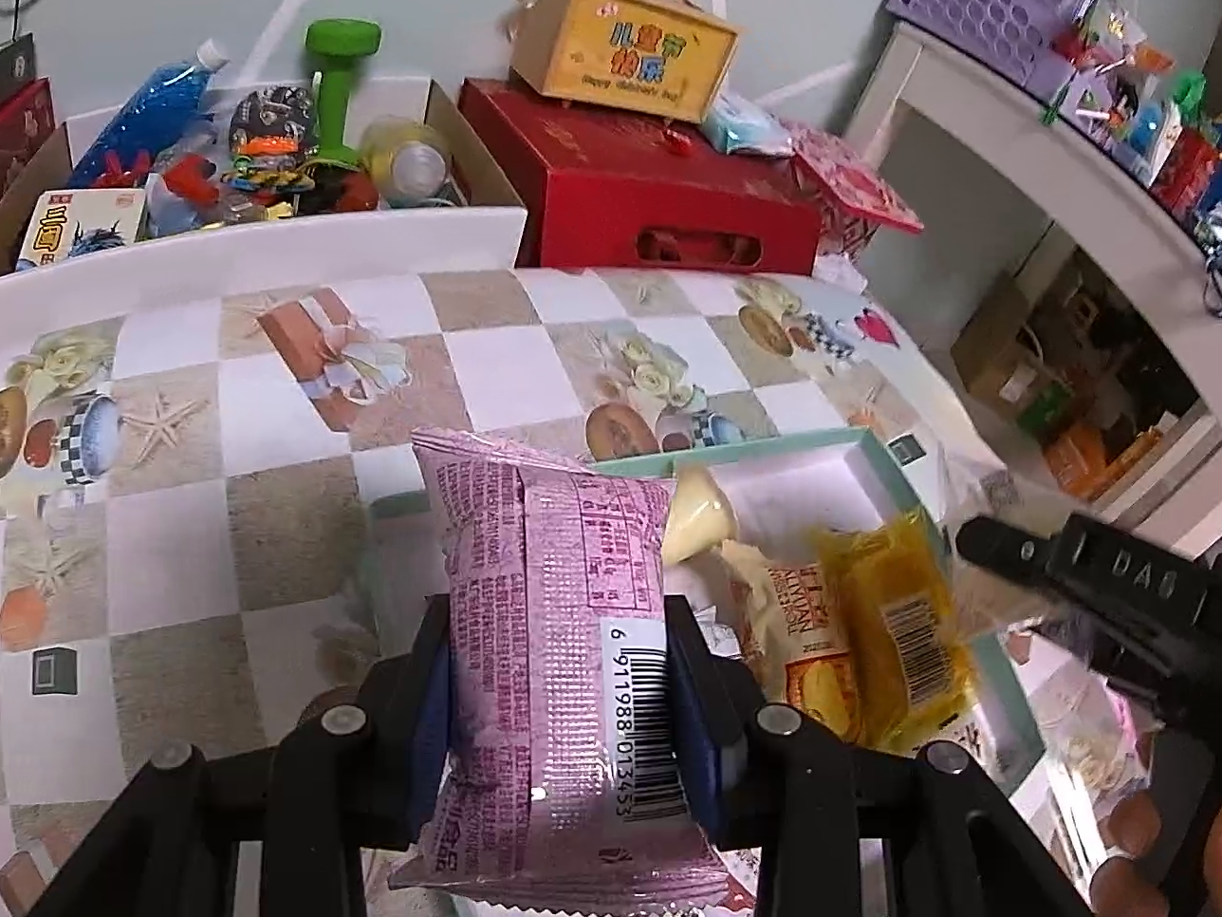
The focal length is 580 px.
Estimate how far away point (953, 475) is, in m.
0.188
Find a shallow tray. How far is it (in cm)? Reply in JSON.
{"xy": [746, 452], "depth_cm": 29.1}
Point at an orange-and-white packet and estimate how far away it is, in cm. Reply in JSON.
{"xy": [792, 626], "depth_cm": 21.2}
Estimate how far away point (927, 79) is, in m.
0.526
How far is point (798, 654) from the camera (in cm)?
20.5
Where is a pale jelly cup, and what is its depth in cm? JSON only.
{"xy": [694, 521], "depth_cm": 24.4}
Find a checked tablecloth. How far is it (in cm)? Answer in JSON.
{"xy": [177, 475], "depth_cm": 22.5}
